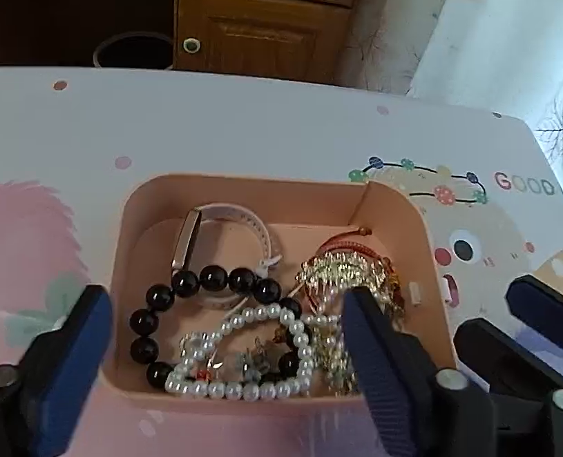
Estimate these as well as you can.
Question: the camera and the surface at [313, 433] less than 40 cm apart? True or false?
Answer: True.

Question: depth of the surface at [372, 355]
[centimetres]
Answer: 10.2 cm.

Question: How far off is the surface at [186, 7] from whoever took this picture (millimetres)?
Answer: 707 mm.

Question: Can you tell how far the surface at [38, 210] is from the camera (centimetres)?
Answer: 25.6 cm.

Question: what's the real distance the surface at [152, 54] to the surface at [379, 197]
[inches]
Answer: 39.2 in.

